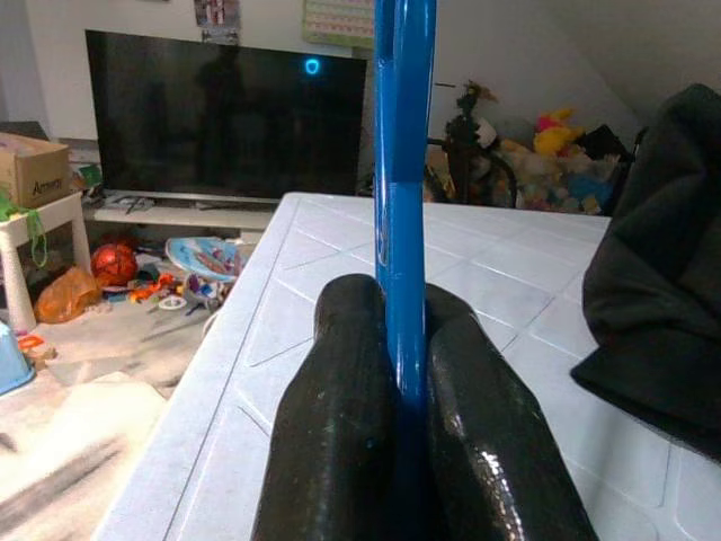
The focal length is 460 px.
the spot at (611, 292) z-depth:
324 mm
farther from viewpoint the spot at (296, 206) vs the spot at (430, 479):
The spot at (296, 206)
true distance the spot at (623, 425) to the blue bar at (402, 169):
272 mm
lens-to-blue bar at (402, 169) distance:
77 mm
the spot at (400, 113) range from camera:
75 mm
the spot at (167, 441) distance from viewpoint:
228 mm
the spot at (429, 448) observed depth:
64 mm
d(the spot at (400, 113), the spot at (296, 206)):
648 mm
